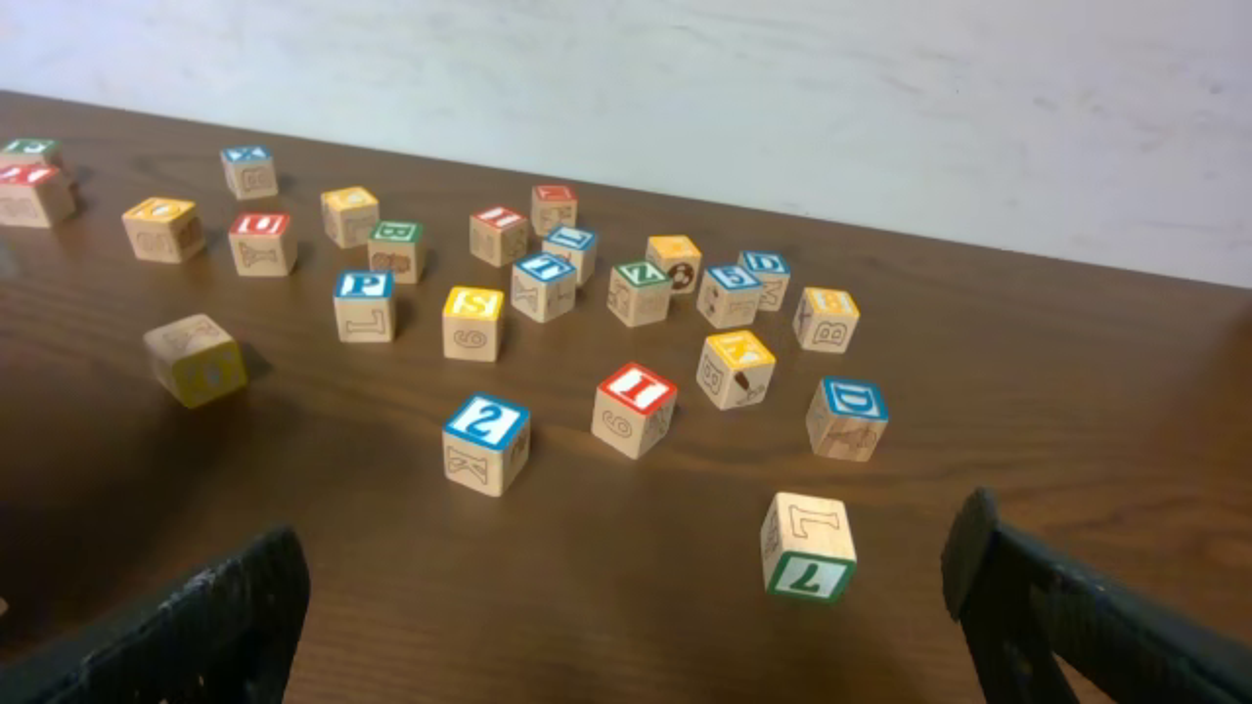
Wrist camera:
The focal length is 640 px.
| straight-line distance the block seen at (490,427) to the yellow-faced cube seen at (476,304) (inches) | 4 |
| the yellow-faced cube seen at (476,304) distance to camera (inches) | 14 |
